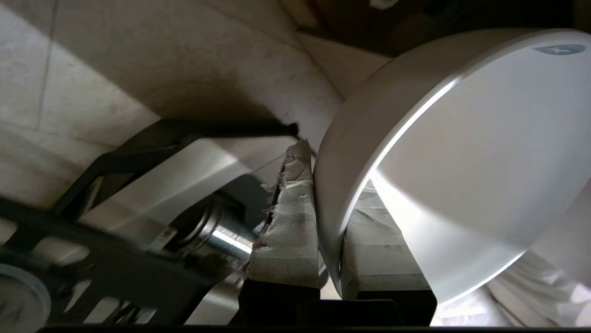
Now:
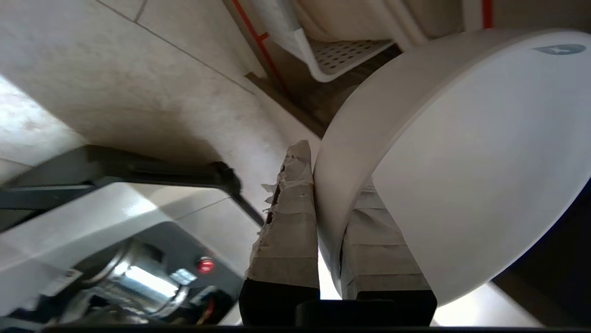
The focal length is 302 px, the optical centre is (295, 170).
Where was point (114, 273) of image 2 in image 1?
[204, 231]
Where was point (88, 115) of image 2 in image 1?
[158, 93]
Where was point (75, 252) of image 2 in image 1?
[173, 207]
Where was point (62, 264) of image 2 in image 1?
[164, 219]
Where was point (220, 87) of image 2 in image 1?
[271, 49]
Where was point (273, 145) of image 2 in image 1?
[326, 103]
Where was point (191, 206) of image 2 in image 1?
[268, 156]
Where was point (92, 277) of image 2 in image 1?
[185, 237]
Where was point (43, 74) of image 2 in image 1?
[118, 58]
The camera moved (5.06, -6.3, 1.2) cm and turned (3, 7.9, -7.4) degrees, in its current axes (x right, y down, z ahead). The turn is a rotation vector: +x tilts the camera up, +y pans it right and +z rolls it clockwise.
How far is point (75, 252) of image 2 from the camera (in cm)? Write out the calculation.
In image 1: (173, 207)
Lens distortion: small
Without the rotation = (173, 207) rotated by (-3, -7.9, 7.4) degrees = (115, 206)
Shift in y = 206 - 252 = -46 px
Pixels from centre = 206 - 170 = 36 px
Depth = (focal length · move down - pixels from centre · move ahead) / shift = (302 · (-6.3) - 36 · 1.2) / (-46) = (-1902.6 - 43.2) / (-46) = -1945.8 / (-46) = 42.3 cm
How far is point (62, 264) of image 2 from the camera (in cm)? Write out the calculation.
In image 1: (164, 219)
Lens distortion: small
Without the rotation = (164, 219) rotated by (-3, -7.9, 7.4) degrees = (103, 218)
Shift in y = 218 - 264 = -46 px
Pixels from centre = 218 - 170 = 48 px
Depth = (focal length · move down - pixels from centre · move ahead) / shift = (302 · (-6.3) - 48 · 1.2) / (-46) = (-1902.6 - 57.6) / (-46) = -1960.2 / (-46) = 42.6 cm
